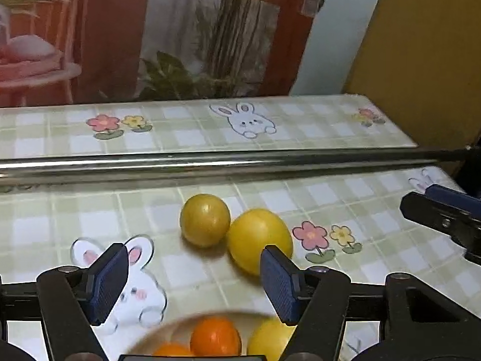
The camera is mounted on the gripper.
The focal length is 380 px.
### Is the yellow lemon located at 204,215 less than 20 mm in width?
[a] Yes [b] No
b

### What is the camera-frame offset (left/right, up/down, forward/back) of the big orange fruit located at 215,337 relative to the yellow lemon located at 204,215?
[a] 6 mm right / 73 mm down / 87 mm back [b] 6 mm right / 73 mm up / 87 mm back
a

